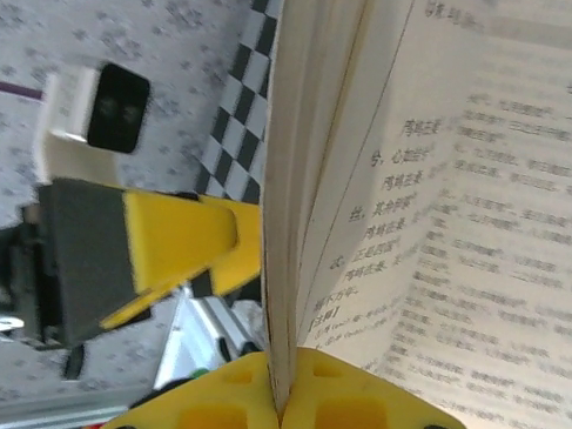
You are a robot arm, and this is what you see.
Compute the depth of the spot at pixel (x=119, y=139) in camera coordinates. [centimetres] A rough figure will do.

Roughly 23cm

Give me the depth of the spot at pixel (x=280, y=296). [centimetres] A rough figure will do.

Roughly 7cm

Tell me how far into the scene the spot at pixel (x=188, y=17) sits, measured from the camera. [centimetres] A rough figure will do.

Roughly 54cm

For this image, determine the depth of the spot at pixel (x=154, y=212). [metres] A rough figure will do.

Roughly 0.15m

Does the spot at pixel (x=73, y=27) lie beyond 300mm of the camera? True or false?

True

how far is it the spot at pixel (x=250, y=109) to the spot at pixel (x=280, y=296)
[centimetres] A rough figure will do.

Roughly 45cm

